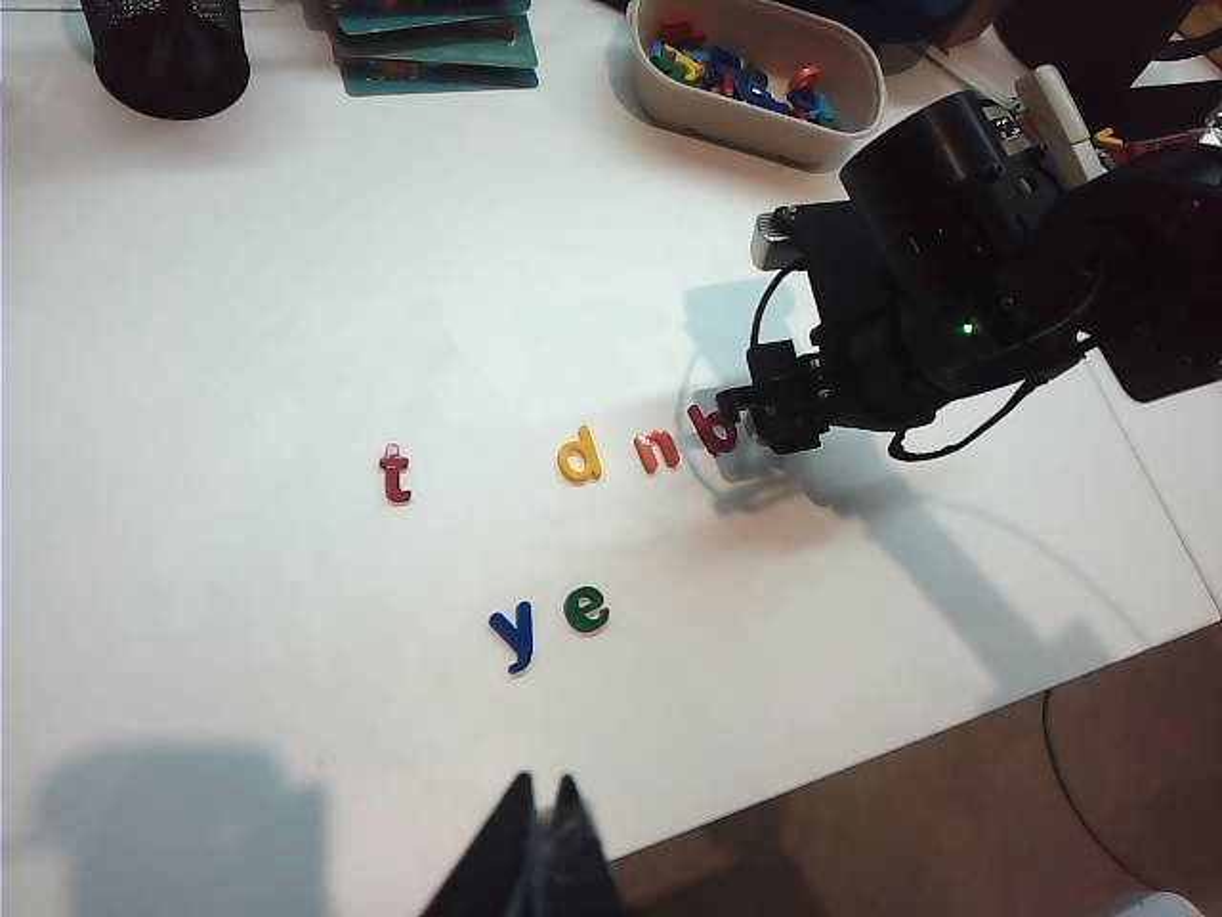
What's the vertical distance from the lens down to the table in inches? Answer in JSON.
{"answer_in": 17.4}

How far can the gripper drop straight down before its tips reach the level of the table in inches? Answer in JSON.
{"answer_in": 13.4}

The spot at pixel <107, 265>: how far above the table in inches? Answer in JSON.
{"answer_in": 0.0}

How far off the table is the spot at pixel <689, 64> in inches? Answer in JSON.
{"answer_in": 0.7}

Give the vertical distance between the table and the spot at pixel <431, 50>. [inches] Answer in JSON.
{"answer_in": 0.6}

